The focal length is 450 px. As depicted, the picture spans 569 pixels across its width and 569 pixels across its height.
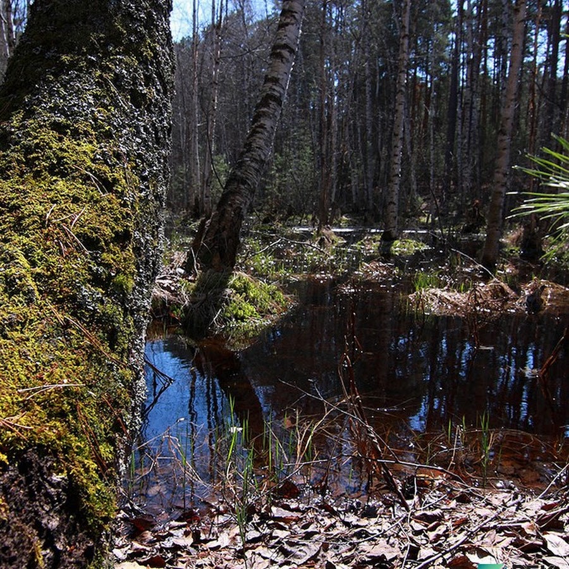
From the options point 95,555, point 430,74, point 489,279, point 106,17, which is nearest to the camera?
point 95,555

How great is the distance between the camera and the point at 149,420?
12.2ft

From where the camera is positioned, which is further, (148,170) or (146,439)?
(146,439)

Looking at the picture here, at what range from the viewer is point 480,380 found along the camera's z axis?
4.79 m

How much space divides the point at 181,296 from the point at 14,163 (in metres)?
4.91

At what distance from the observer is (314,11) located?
24.8m

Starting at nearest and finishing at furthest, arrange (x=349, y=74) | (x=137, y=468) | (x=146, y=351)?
(x=137, y=468) < (x=146, y=351) < (x=349, y=74)

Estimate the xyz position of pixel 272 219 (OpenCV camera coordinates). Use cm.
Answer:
(-57, -317, 2209)

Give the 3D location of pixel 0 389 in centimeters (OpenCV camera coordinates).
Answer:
(-69, 26, 110)

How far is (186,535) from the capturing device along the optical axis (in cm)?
224

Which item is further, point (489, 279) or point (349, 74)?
point (349, 74)

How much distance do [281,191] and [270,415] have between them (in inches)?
1033

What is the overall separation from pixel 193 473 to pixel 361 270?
8.76 m

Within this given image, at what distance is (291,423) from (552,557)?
6.65 ft

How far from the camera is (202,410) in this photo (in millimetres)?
3939

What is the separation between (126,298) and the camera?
171 centimetres

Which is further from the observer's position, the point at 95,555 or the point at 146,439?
the point at 146,439

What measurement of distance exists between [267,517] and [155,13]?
265cm

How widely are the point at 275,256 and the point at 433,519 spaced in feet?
35.9

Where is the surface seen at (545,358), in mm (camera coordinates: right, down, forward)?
(3179, 896, 5488)

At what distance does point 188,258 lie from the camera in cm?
728

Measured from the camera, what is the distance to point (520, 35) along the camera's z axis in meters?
9.50

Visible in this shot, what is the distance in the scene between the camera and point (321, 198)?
1570 centimetres
